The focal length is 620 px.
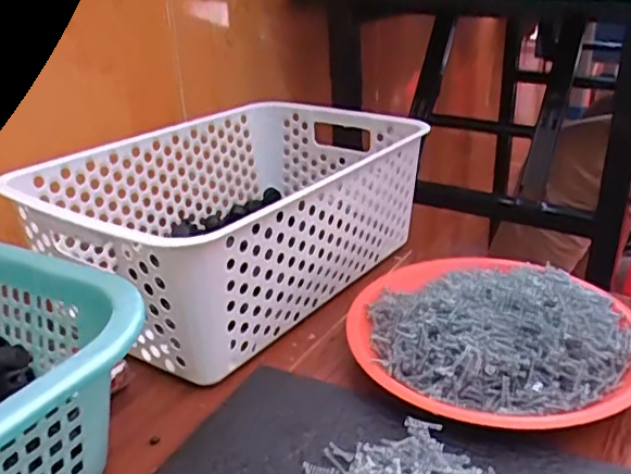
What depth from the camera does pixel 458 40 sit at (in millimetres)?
1288

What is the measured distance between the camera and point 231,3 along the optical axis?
701mm

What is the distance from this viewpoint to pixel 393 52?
93.2cm

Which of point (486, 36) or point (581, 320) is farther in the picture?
point (486, 36)

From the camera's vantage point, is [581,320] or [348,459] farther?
[581,320]

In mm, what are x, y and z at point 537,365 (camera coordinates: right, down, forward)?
(131, 76, 362)

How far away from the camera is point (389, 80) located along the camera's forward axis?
1.01 metres

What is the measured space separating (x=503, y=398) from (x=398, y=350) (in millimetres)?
69

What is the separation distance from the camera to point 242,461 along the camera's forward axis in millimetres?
336

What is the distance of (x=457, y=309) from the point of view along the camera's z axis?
1.296 feet

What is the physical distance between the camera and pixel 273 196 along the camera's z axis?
2.096 ft

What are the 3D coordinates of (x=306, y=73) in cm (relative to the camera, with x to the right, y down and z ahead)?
(-1.1, -21.2, 80.9)

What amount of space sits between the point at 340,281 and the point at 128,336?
0.22 m

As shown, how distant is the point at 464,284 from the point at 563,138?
461 millimetres

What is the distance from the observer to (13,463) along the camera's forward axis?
0.27 metres

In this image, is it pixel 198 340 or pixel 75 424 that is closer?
pixel 75 424

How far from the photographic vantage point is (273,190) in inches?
25.08

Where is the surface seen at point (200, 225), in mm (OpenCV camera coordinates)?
(-108, -11, 593)

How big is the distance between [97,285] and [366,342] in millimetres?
175

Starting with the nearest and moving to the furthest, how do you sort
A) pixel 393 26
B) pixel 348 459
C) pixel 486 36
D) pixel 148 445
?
pixel 348 459 → pixel 148 445 → pixel 393 26 → pixel 486 36

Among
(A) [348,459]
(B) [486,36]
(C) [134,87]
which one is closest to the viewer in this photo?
(A) [348,459]

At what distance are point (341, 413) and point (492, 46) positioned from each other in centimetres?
101.9

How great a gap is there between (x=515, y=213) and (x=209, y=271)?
0.48 meters
